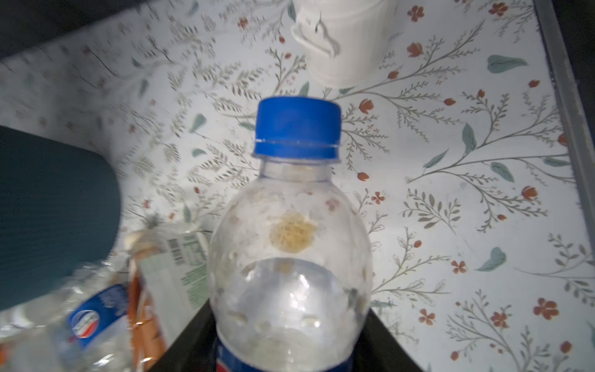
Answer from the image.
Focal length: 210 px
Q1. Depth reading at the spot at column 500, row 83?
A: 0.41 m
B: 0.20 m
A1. B

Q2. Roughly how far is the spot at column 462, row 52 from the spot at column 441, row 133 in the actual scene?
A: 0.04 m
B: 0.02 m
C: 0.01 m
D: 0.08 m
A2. D

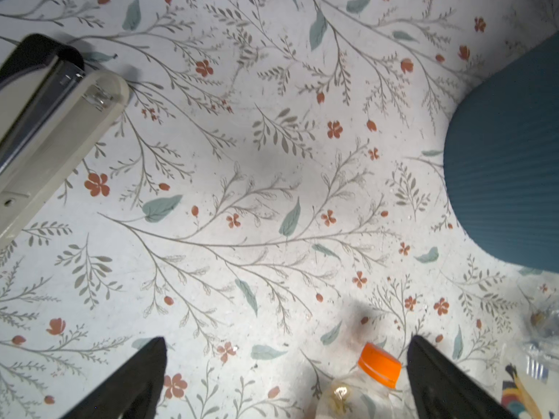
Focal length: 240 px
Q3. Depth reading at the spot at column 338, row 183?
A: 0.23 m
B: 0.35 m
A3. A

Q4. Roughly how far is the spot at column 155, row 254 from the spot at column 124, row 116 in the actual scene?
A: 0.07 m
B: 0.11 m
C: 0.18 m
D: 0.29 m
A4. B

